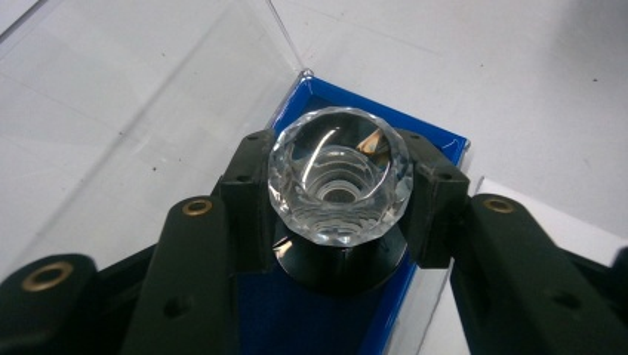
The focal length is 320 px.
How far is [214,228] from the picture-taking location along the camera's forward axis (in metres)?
0.07

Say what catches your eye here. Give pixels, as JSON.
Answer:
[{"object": "faceted clear stamp handle", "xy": [339, 173]}]

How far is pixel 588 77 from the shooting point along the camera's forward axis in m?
0.17

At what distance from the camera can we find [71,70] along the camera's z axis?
7.31 inches

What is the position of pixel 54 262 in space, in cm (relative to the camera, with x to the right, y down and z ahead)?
(-5.0, 1.6, 6.2)

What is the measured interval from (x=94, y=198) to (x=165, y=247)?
12.0 centimetres

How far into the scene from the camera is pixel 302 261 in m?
0.11

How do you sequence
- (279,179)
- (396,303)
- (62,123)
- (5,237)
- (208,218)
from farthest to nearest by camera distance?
1. (62,123)
2. (5,237)
3. (396,303)
4. (279,179)
5. (208,218)

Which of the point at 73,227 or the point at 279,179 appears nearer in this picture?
the point at 279,179

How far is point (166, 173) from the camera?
0.526ft

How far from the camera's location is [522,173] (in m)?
0.15

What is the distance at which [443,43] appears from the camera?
183 mm

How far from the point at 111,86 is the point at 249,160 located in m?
0.14

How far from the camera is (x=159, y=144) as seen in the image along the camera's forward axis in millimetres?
167

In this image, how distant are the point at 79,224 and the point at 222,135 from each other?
0.08 meters

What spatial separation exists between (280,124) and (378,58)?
0.07 m

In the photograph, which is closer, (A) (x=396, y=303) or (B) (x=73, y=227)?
(A) (x=396, y=303)

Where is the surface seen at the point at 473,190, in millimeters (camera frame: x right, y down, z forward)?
(76, 6, 153)
